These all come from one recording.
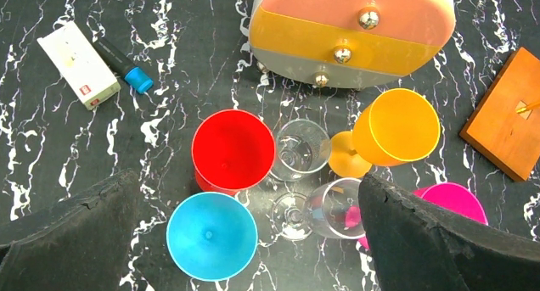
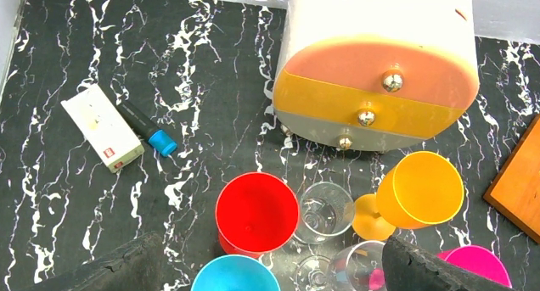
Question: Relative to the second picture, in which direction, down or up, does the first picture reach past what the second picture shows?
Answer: down

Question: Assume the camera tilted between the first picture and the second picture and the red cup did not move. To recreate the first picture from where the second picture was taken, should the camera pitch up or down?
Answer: down

